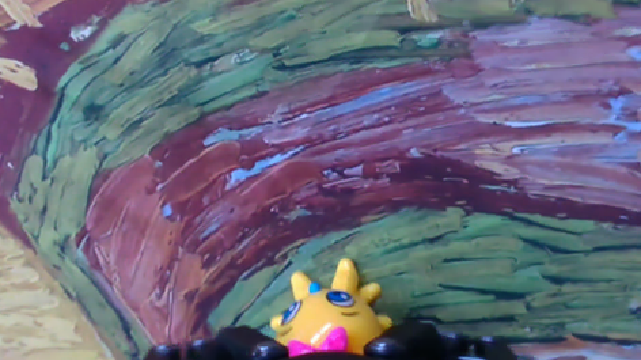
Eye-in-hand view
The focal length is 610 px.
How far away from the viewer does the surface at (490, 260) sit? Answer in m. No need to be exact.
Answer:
Approximately 0.30 metres.
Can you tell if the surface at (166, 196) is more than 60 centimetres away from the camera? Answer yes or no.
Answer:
no
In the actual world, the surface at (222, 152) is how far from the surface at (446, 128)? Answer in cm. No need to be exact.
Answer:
I get 11 centimetres.
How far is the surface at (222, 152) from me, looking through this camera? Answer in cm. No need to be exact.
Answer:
Roughly 30 centimetres.
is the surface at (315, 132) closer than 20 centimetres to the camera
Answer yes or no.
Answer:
no
